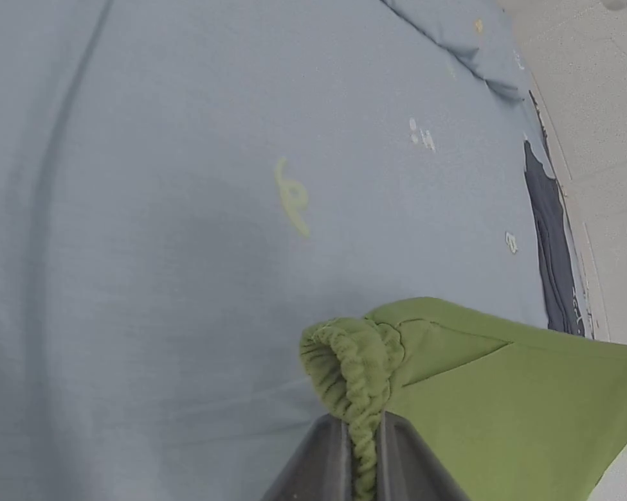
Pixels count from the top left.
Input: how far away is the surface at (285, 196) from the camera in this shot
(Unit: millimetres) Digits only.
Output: 210
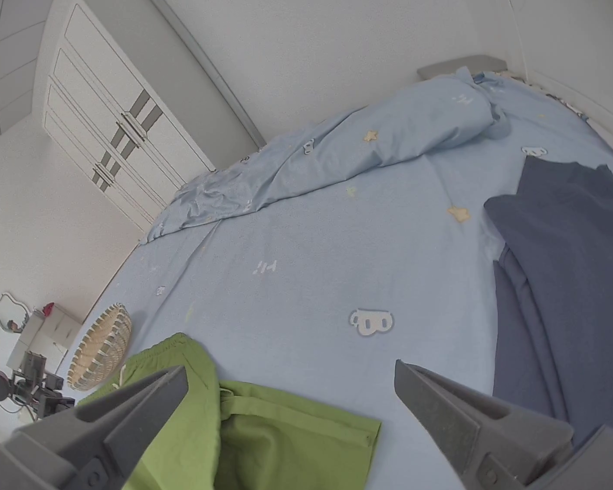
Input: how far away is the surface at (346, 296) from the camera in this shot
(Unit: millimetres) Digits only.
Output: 290
